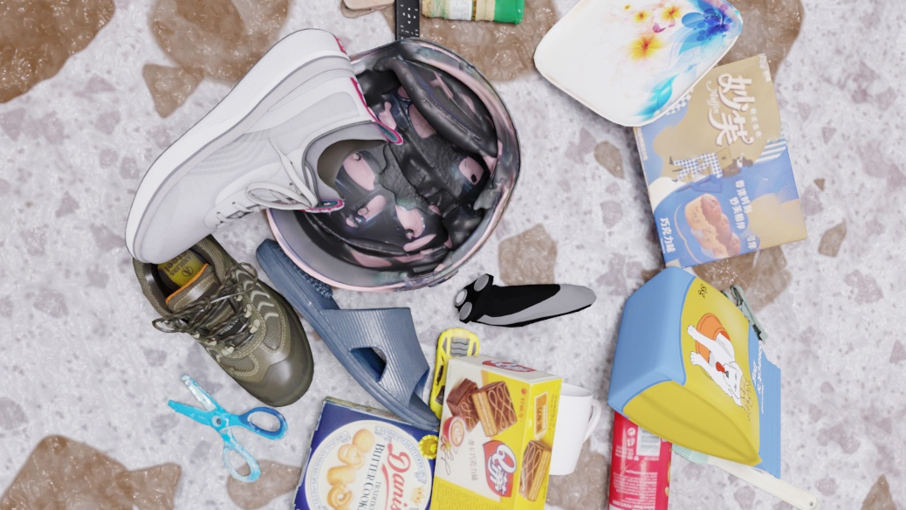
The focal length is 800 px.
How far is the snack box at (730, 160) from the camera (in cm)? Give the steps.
Opposite edges: (711, 69), (753, 251)
Actual span parallel to the image plane ≈ 20.7 cm
Apparent span = √((753 - 711)² + (251 - 69)²) = 187 px
Distance = focal length · actual span / apparent span = 800 · 20.7 / 187 = 88.6 cm
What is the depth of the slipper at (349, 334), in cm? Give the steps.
Opposite edges: (268, 238), (436, 430)
Actual span parallel to the image plane ≈ 26.5 cm
Apparent span = √((436 - 268)² + (430 - 238)²) = 255 px
Distance = focal length · actual span / apparent span = 800 · 26.5 / 255 = 83.1 cm
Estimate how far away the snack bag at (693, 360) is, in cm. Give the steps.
Opposite edges: (664, 269), (778, 477)
Actual span parallel to the image plane ≈ 25.7 cm
Apparent span = √((778 - 664)² + (477 - 269)²) = 237 px
Distance = focal length · actual span / apparent span = 800 · 25.7 / 237 = 86.8 cm
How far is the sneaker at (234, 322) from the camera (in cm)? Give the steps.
Opposite edges: (135, 260), (307, 391)
Actual span parallel to the image plane ≈ 21.3 cm
Apparent span = √((307 - 135)² + (391 - 260)²) = 216 px
Distance = focal length · actual span / apparent span = 800 · 21.3 / 216 = 78.9 cm
